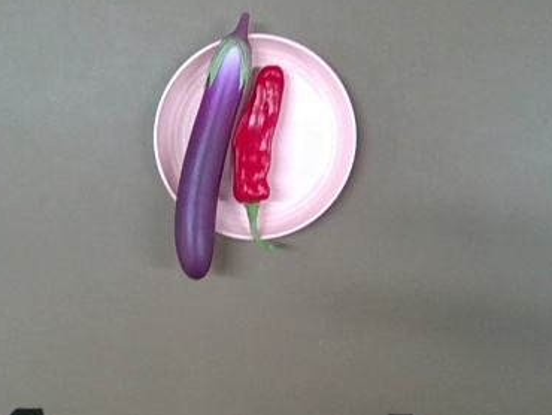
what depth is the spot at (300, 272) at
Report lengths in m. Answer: Around 0.605 metres.
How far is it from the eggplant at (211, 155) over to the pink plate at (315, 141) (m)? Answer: Around 0.114 metres.
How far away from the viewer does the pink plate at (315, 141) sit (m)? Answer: Around 0.585 metres.
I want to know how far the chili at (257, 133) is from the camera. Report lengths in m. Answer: Around 0.547 metres.
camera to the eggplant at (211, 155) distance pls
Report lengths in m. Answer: Around 0.531 metres.
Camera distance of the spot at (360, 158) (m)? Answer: Around 0.591 metres.
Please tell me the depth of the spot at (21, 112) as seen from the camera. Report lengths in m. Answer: Around 0.596 metres.
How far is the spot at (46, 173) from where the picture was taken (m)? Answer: Around 0.603 metres.
